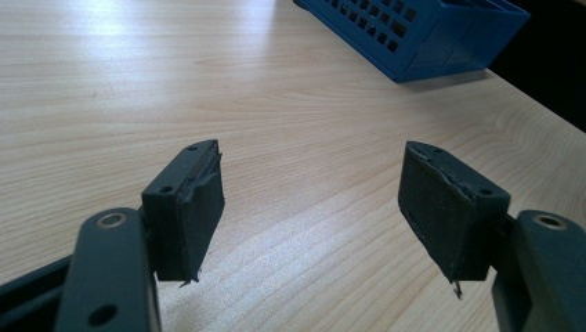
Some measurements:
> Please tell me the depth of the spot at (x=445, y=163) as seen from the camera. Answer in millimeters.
87
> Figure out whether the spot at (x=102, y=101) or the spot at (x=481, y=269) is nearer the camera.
spot at (x=481, y=269)
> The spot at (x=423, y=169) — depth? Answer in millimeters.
90
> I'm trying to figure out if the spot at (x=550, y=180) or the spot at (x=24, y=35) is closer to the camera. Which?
spot at (x=24, y=35)
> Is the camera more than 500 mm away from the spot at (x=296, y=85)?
no
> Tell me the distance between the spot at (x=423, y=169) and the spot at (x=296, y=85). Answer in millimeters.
205
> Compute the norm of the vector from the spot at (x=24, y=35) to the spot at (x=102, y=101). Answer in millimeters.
88
